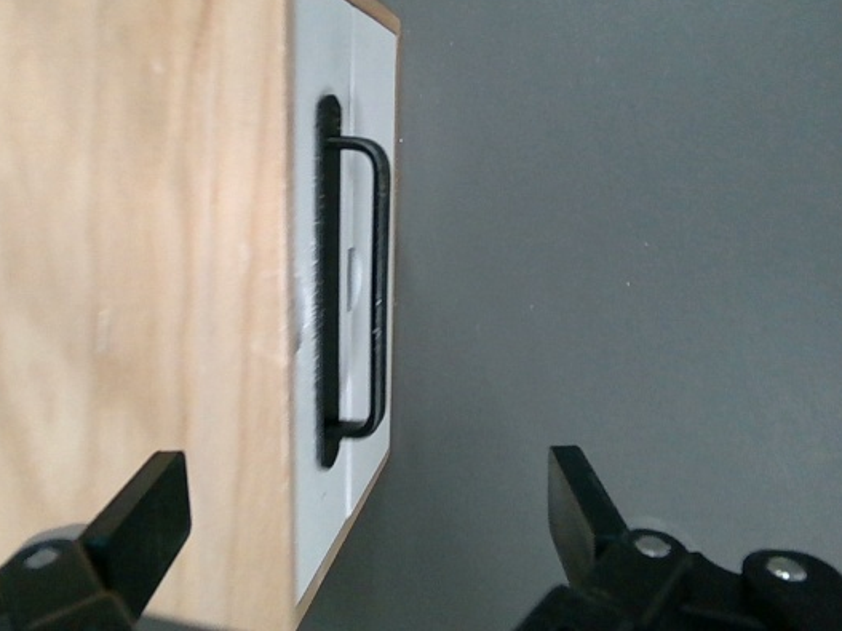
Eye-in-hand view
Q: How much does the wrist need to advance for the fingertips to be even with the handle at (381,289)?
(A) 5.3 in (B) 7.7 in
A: B
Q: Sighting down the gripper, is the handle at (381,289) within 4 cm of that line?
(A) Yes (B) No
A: A
